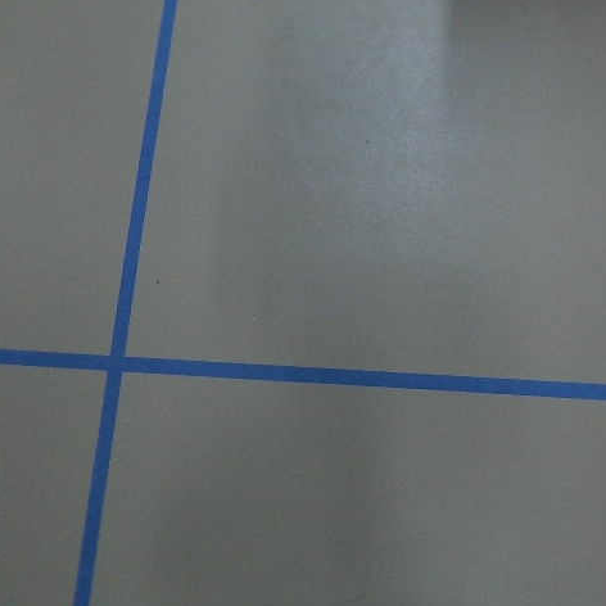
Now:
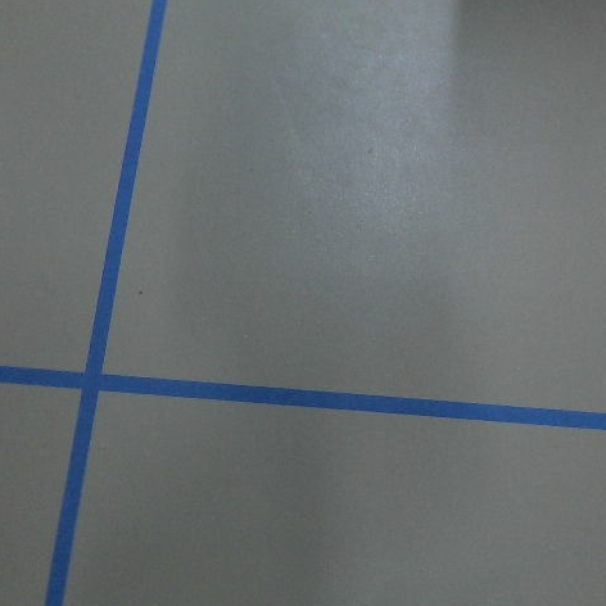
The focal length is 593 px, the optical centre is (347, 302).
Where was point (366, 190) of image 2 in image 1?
[364, 179]
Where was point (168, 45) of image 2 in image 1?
[177, 51]
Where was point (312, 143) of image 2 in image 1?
[313, 136]
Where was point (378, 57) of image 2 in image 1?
[373, 52]
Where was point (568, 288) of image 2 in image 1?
[559, 265]
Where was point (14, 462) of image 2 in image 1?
[49, 438]
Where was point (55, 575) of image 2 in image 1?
[88, 539]
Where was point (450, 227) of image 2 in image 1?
[444, 211]
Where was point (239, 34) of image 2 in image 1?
[242, 37]
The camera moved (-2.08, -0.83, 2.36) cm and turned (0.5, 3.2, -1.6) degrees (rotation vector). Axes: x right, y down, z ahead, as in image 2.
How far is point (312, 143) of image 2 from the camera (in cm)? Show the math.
In image 1: (313, 136)
Lens distortion: small
With the camera's turn undone = (313, 136) rotated by (-0.5, -3.2, 1.6) degrees = (284, 139)
Parallax in x = 284 - 312 = -28 px
Pixels from centre = 284 - 347 = -63 px
Depth = (focal length * move right - pixels from centre * move ahead) / parallax = (593 * (-2.08) - (-63) * 2.36) / (-28) = (-1233.44 - (-148.68)) / (-28) = -1084.76 / (-28) = 38.7 cm
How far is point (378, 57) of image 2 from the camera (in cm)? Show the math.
In image 1: (373, 52)
Lens distortion: small
With the camera's turn undone = (373, 52) rotated by (-0.5, -3.2, 1.6) degrees = (347, 59)
Parallax in x = 347 - 378 = -31 px
Pixels from centre = 347 - 347 = 0 px
Depth = (focal length * move right - pixels from centre * move ahead) / parallax = (593 * (-2.08) - 0 * 2.36) / (-31) = (-1233.44 - 0) / (-31) = -1233.44 / (-31) = 39.8 cm
